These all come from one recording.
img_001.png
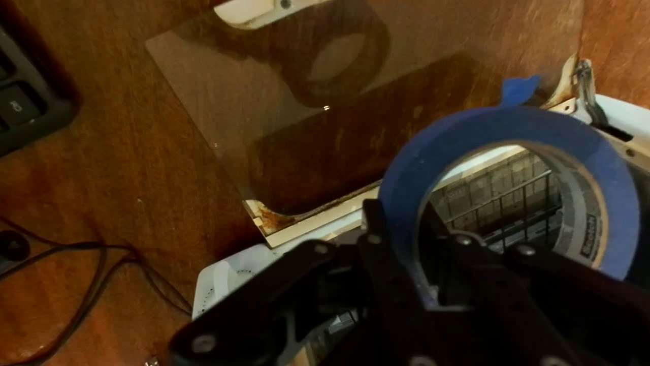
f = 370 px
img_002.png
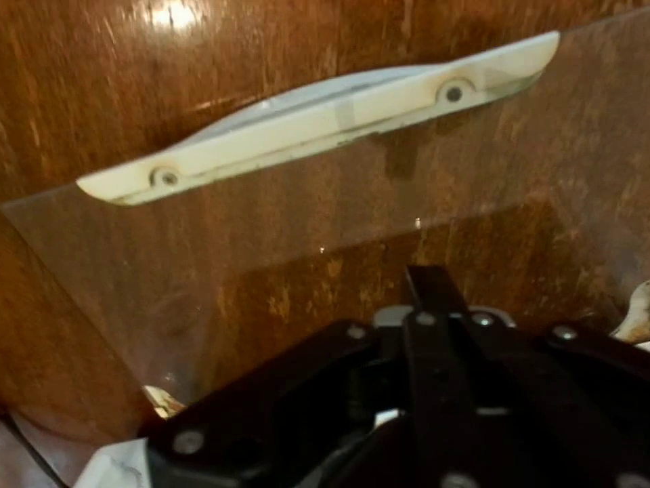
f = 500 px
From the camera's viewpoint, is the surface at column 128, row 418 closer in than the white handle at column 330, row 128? no
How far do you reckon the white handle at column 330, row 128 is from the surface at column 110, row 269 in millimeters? approximately 158mm
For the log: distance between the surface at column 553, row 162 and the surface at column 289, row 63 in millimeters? approximately 129mm
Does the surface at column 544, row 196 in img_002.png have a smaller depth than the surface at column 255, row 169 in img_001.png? yes
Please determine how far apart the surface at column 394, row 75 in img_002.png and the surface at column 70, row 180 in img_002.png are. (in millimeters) approximately 166mm
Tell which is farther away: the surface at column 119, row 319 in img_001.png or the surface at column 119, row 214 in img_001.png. the surface at column 119, row 319 in img_001.png
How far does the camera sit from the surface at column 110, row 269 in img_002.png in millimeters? approximately 276mm
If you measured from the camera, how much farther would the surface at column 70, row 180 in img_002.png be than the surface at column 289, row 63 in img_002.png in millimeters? approximately 34mm
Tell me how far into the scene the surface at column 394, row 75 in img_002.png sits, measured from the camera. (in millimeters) approximately 213mm
